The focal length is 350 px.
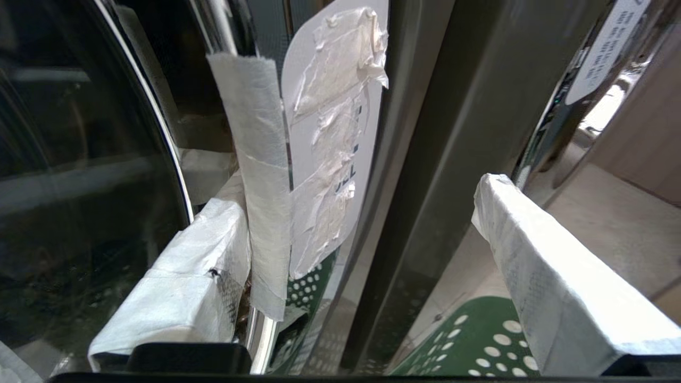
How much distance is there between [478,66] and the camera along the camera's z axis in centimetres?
19.0

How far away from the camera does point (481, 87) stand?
0.20m

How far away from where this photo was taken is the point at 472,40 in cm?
18.2

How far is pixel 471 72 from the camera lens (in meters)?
0.19

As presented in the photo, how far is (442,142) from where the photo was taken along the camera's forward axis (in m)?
0.22

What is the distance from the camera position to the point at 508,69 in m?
0.19
